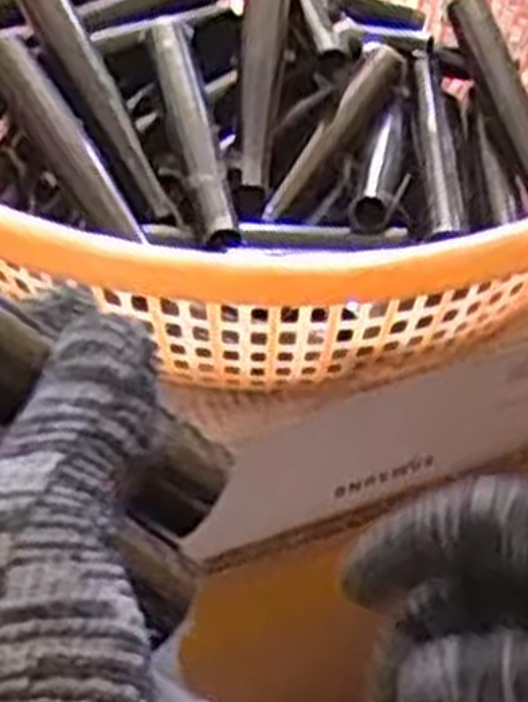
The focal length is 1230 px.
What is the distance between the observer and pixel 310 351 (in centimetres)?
47.5

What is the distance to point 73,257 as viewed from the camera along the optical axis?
41.4 centimetres

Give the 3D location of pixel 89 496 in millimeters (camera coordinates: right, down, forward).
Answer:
(-30, 25, 211)

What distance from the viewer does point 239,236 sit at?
53.1 centimetres

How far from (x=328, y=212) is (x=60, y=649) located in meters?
0.41

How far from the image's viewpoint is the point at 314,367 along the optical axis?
0.48 m

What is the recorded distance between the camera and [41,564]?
196mm

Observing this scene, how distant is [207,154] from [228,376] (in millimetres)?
109

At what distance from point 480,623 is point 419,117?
0.34 m

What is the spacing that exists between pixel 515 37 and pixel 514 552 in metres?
0.43

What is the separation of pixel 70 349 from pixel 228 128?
363 millimetres

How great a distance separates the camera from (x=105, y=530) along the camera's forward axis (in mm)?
210

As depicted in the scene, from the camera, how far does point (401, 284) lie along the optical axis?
16.27 inches

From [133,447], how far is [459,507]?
0.460ft

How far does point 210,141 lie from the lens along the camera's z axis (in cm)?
54.6

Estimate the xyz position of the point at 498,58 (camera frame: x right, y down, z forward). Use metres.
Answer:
(0.123, -0.153, 0.637)

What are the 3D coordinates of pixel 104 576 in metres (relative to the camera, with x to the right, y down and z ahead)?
(-0.026, 0.037, 0.201)

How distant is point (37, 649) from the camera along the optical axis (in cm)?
18.8
